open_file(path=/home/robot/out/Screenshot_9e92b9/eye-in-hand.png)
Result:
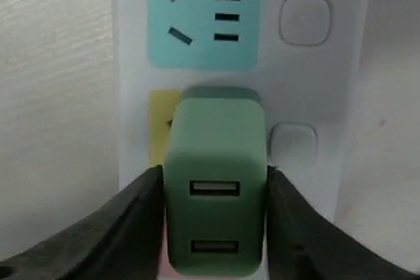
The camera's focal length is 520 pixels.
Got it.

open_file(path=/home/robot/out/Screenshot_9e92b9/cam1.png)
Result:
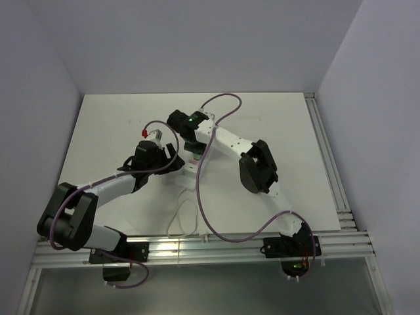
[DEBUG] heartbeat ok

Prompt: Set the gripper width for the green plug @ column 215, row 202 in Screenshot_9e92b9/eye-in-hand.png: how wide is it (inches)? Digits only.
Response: 1.0

